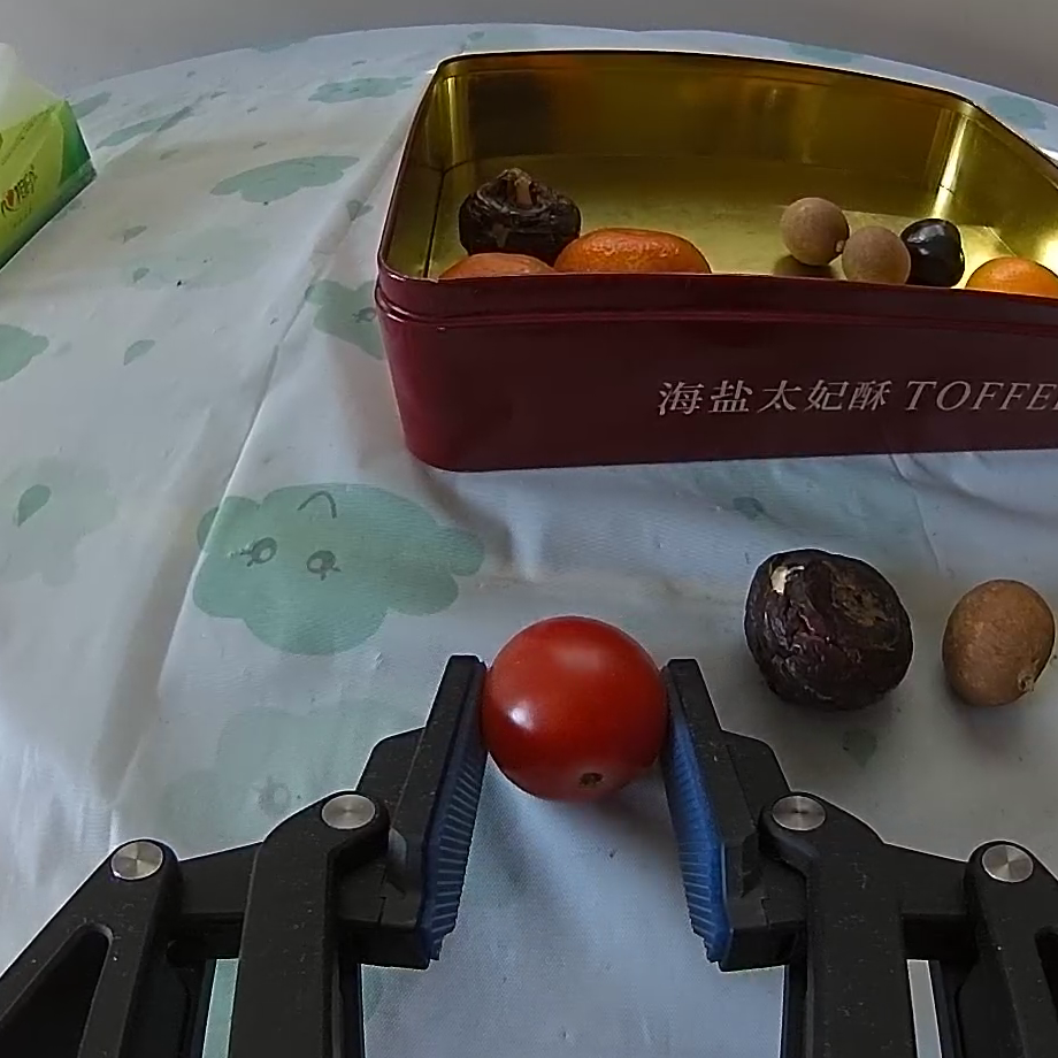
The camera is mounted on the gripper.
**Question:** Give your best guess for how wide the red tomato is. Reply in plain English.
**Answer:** The estimated width of the red tomato is 0.028 m.

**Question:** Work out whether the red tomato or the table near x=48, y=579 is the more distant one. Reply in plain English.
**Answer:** Of the red tomato and the table, the one farther from the camera is the table.

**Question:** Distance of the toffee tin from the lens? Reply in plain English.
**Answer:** Along the camera's viewing axis, the toffee tin is 0.156 m out.

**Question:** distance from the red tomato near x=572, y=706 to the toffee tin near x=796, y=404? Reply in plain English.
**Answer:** As the crow flies, the red tomato to the toffee tin is 0.092 m.

